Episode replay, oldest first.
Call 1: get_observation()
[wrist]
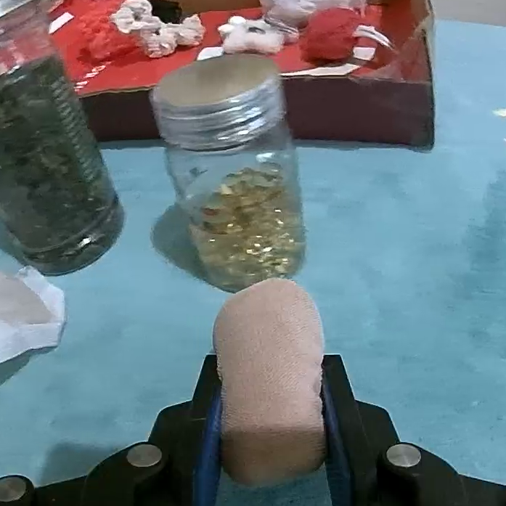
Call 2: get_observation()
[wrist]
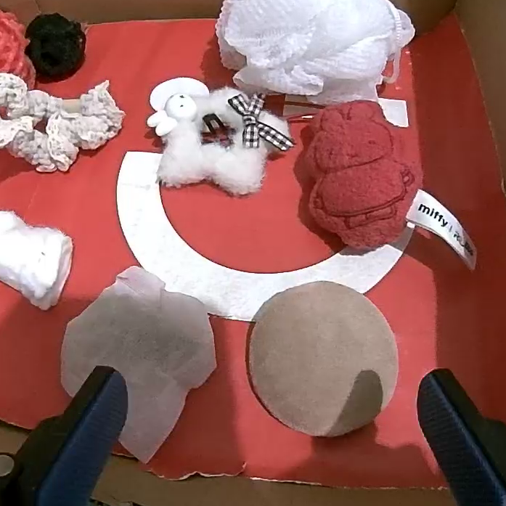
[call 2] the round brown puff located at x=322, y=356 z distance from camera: 0.15 metres
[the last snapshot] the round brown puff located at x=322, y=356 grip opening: 0.05 metres
